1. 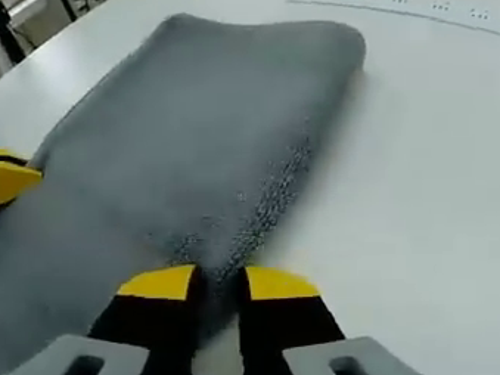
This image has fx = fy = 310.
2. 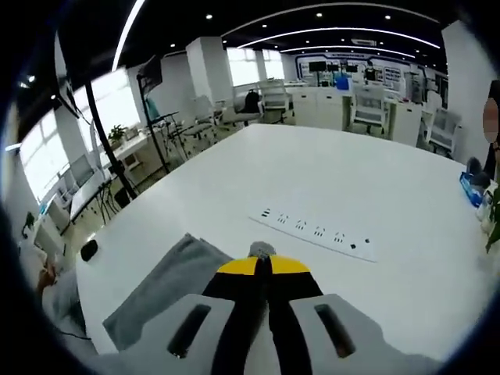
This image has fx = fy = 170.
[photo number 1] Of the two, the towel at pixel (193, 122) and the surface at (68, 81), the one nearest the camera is the towel at pixel (193, 122).
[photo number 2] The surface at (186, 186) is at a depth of 52.3 cm.
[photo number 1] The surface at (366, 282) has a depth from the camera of 11.8 cm.
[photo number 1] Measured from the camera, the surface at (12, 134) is 26.1 cm away.
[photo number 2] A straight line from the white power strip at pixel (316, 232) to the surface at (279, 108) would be 251.6 cm long.
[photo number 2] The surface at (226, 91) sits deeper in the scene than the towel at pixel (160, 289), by 376.9 cm.
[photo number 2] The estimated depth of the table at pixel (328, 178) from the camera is 42.6 cm.
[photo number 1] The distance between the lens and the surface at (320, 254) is 13.0 cm.
